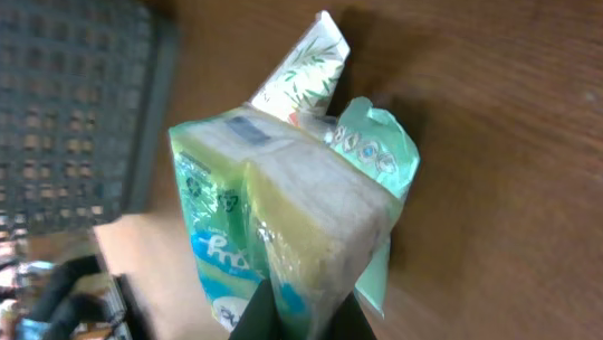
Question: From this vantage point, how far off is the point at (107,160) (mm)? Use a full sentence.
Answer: The point at (107,160) appears at a camera distance of 527 mm.

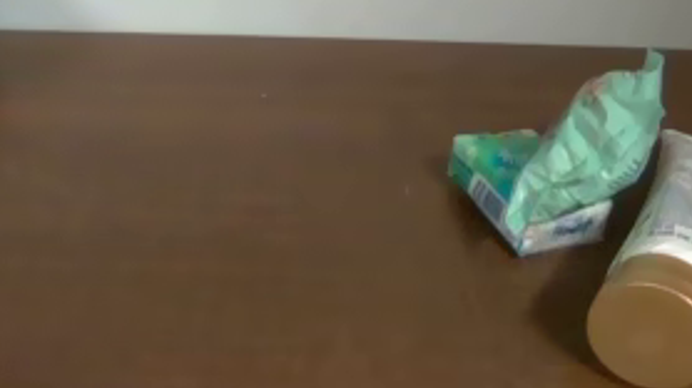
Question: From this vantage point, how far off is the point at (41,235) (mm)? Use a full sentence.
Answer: The point at (41,235) appears at a camera distance of 399 mm.

